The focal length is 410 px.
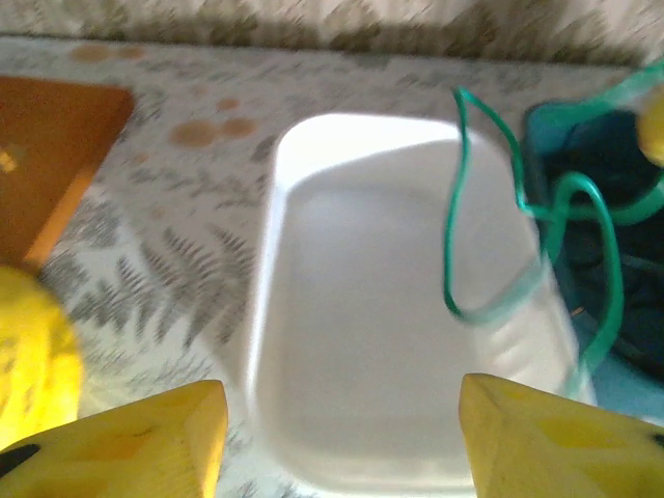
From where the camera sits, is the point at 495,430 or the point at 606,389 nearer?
the point at 495,430

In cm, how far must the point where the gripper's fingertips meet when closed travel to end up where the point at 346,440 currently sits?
15.0

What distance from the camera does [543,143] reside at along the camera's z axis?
1.160 feet

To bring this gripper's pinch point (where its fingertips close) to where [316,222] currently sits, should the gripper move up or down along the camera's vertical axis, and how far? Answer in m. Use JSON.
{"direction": "up", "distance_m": 0.055}

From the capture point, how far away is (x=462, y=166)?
30.8 centimetres

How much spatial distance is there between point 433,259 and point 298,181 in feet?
0.394

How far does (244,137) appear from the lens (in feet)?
1.212

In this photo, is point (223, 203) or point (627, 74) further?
point (627, 74)

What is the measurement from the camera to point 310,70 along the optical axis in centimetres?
44.5

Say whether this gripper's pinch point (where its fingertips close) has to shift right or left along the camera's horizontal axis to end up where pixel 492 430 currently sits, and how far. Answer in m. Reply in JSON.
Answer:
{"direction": "right", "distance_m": 0.028}

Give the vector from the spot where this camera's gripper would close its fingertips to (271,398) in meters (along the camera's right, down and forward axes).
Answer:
(-0.039, 0.052, 0.140)

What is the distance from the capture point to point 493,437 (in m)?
0.075

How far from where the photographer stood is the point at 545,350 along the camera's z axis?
0.215 meters

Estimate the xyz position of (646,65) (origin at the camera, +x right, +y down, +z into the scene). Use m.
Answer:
(0.408, -0.241, 0.524)

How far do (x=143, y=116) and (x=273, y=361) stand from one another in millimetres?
272

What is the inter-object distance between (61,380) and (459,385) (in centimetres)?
22.2

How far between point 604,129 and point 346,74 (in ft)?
0.846

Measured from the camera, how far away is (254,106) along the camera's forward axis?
398 mm

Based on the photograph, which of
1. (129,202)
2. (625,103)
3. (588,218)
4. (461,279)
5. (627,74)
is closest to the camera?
(461,279)

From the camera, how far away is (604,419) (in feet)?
0.224

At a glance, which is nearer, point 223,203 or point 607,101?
point 223,203

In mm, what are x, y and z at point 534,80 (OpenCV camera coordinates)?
(234, -199, 471)

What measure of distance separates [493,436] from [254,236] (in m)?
0.252

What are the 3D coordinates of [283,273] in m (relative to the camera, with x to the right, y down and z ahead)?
(-0.036, 0.016, 0.279)

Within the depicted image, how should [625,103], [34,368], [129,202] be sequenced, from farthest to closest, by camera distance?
[625,103] > [129,202] > [34,368]

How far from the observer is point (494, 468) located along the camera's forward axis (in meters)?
0.075

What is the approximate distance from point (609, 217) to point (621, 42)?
1.011ft
